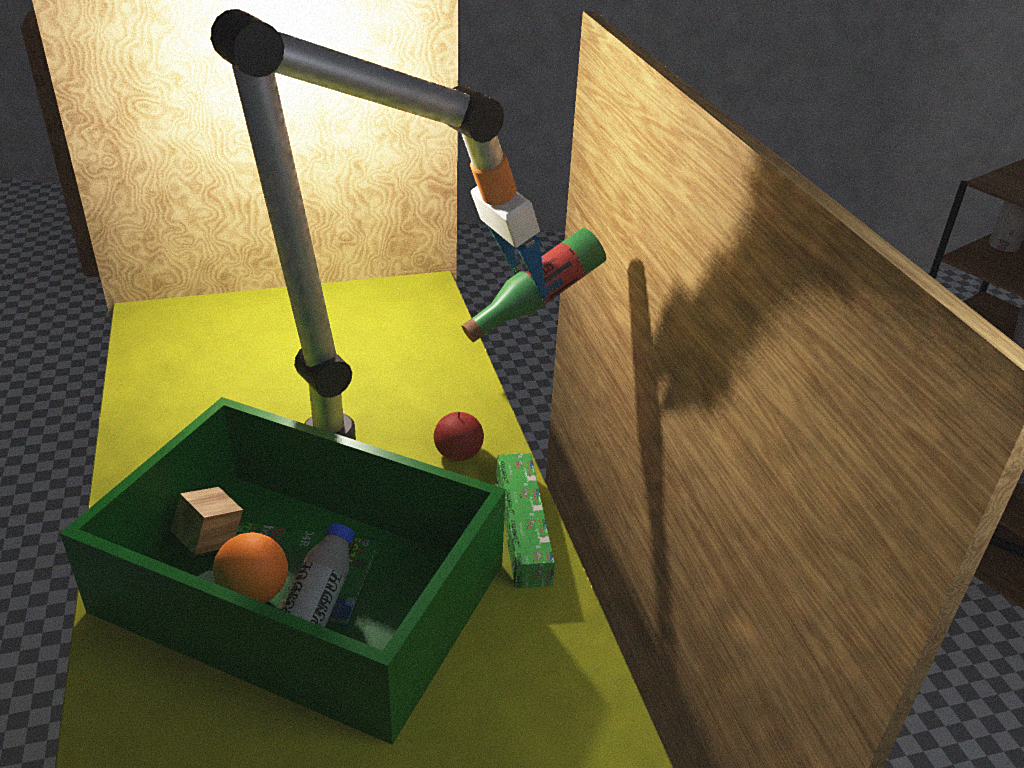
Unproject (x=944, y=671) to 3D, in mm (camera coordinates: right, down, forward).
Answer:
(943, 627, 2053)

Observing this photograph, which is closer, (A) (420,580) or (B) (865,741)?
(B) (865,741)

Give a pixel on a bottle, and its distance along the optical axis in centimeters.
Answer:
(321,577), 98.7 centimeters

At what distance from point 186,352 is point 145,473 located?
0.436 meters

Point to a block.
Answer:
[206, 519]

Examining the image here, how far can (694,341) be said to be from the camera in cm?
124.5

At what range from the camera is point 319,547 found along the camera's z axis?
1.009 metres

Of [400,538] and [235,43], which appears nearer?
[235,43]

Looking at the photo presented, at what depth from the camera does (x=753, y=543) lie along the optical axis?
3.786ft

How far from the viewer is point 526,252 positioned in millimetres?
1252

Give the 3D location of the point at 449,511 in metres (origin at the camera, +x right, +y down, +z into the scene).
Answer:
(-0.071, 0.145, 1.074)

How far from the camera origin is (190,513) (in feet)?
3.459

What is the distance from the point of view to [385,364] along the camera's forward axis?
4.694 ft

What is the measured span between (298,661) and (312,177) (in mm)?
861

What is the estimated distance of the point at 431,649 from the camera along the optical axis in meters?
0.943

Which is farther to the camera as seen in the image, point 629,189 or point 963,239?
point 963,239

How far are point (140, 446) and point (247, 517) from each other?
21.6 centimetres

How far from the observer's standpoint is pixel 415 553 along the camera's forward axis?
1111 mm

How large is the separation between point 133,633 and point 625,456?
2.693 ft
